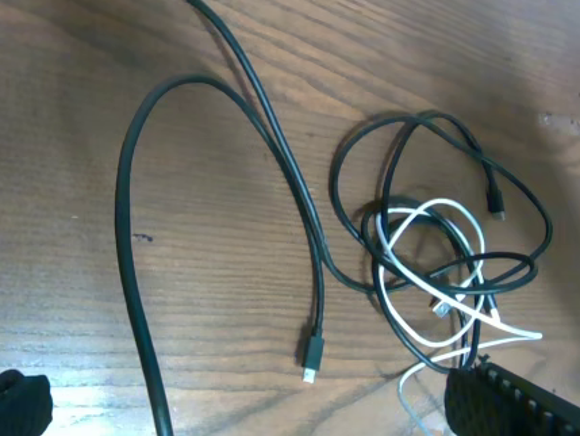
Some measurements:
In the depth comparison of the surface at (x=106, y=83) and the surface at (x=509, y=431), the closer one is the surface at (x=509, y=431).
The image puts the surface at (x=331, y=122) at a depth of 0.304 m.
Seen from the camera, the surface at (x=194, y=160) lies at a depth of 0.248 m.
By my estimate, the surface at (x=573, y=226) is 0.462 m from the camera.
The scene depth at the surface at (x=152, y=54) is 0.238 m.
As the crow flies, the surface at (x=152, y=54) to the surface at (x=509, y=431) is 0.233 m.
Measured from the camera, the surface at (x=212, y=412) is 0.246 m away.
